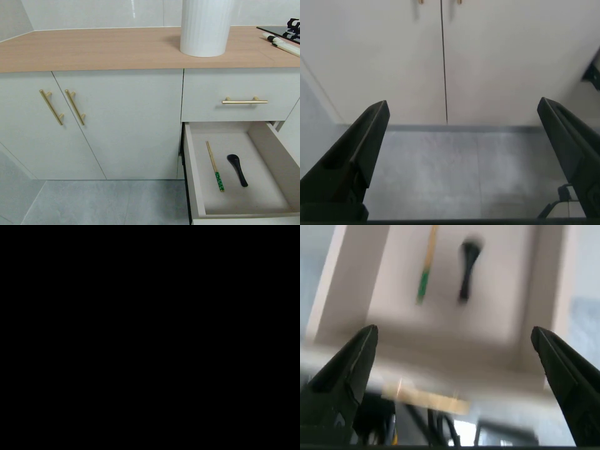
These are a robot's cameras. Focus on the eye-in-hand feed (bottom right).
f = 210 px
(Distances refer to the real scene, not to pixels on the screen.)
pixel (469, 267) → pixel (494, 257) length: 6.9 cm.
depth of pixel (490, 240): 46.2 cm.
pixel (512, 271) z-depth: 45.9 cm.
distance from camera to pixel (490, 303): 44.8 cm.
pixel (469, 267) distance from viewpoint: 43.4 cm.
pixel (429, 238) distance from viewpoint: 45.3 cm.
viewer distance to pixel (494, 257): 46.0 cm.
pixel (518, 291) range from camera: 45.3 cm.
